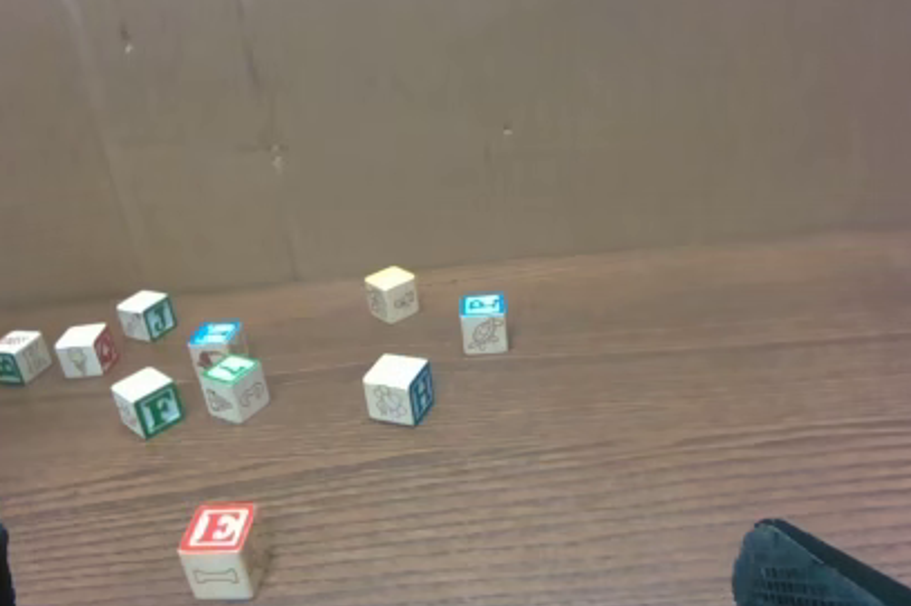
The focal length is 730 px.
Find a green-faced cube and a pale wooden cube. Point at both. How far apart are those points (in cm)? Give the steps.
Green-faced cube: at (144, 392), depth ~ 45.6 cm
Pale wooden cube: at (224, 548), depth ~ 32.4 cm
Gap in the image plane ~ 9.5 cm
Depth gap = 45.6 - 32.4 = 13.2 cm
Distance = sqrt(gap in the image plane**2 + depth gap**2) = sqrt(9.5**2 + 13.2**2) = 16.3 cm
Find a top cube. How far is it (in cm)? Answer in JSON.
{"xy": [392, 303], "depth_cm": 54.8}
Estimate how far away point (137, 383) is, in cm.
46.7
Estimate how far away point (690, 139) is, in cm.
56.1
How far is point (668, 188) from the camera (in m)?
0.580
